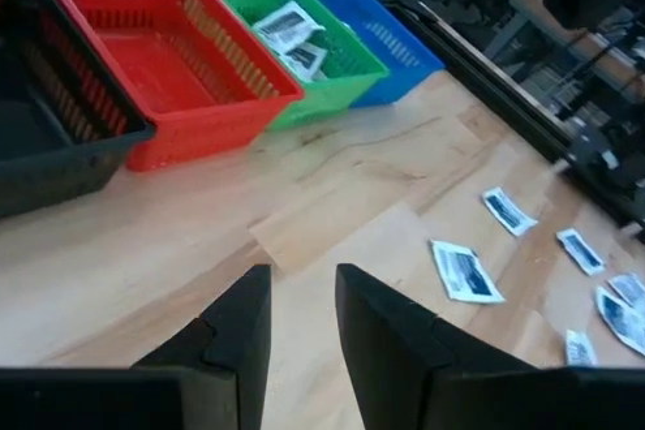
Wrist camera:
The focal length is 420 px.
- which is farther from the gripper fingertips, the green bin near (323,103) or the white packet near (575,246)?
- the white packet
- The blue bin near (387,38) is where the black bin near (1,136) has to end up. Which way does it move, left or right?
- right
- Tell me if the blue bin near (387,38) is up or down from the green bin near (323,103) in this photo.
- up
